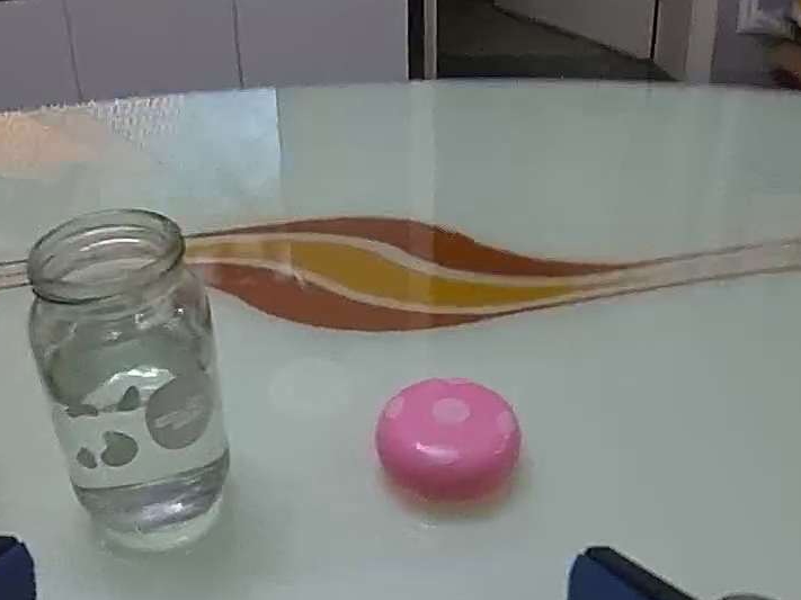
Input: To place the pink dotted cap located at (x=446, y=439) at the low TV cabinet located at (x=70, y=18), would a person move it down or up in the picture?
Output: Up.
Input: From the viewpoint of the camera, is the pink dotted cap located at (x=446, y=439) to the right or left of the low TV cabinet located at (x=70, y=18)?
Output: Right.
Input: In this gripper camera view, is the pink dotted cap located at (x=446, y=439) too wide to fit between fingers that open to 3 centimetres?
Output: Yep.
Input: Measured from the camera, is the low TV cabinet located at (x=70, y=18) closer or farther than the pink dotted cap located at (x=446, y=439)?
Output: Farther.
